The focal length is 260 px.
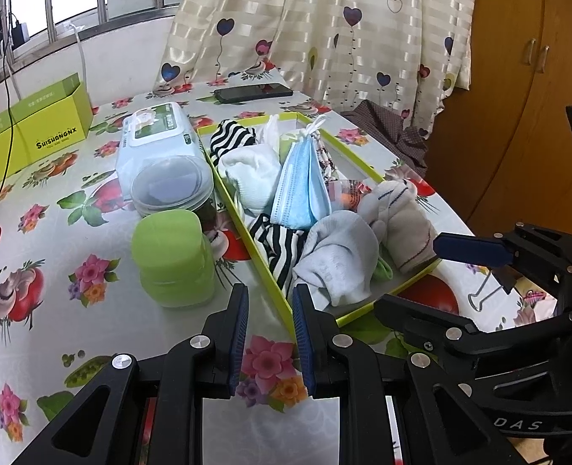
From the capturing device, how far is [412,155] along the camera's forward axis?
620mm

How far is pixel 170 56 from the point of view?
1.489ft

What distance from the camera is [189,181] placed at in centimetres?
19.1

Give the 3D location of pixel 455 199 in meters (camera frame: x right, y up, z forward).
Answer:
(0.690, 0.126, 0.880)

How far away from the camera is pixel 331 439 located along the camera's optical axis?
12.5 cm

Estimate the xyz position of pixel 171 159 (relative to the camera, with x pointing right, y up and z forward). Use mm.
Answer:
(-101, 65, 207)

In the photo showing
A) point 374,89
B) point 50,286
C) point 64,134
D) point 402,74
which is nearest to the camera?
point 50,286

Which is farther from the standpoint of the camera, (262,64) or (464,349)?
(262,64)

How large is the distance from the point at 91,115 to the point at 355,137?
559 mm

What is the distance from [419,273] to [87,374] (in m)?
0.28

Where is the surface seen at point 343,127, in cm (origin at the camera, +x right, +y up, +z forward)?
(10.0, 17.8, 40.7)

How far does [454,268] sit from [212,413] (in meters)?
0.25

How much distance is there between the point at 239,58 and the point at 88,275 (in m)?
0.59

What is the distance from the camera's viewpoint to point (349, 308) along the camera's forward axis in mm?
179

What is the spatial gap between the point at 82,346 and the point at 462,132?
112.0 centimetres

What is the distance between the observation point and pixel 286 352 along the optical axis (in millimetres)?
167

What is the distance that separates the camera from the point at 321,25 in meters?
0.50

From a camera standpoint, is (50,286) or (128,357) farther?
(50,286)

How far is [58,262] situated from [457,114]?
1.14 meters

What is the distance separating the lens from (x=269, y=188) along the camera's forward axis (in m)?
0.22

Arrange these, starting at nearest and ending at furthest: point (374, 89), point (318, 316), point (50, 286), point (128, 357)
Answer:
1. point (128, 357)
2. point (318, 316)
3. point (50, 286)
4. point (374, 89)

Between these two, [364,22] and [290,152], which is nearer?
[290,152]

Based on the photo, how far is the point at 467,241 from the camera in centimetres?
14.0
